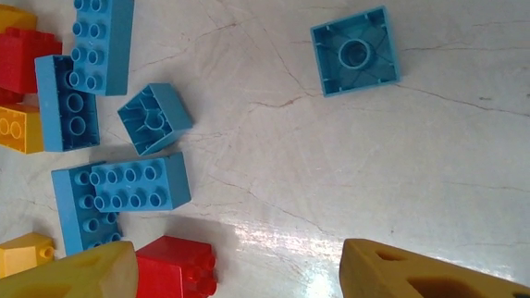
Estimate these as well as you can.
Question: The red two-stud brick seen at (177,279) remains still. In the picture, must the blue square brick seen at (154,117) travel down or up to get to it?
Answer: Down.

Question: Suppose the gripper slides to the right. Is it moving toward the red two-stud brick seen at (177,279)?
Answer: No.

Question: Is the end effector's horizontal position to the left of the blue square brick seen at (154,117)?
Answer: No.

